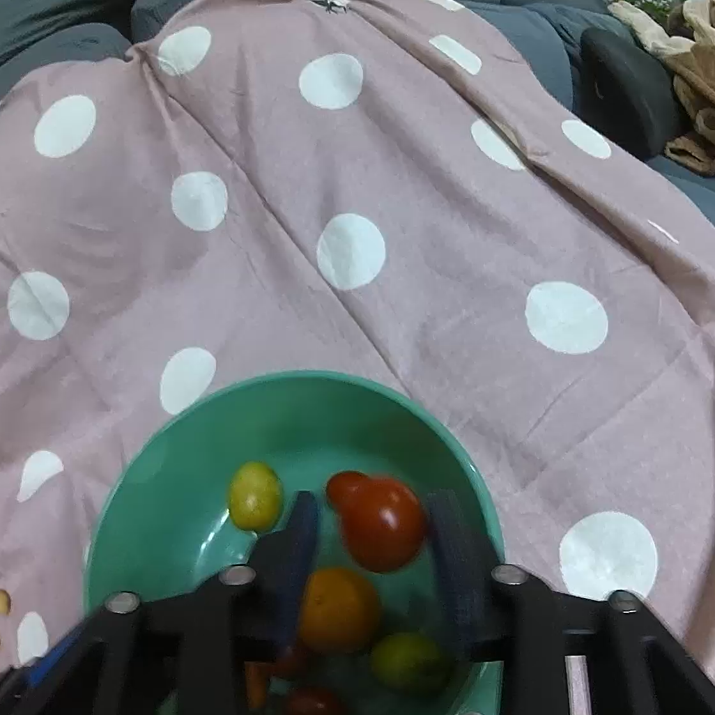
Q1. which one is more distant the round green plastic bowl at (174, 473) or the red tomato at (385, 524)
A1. the round green plastic bowl

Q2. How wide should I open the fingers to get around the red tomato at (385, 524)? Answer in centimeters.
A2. approximately 2.8 centimeters

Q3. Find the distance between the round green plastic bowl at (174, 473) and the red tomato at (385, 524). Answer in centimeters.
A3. approximately 15.4 centimeters

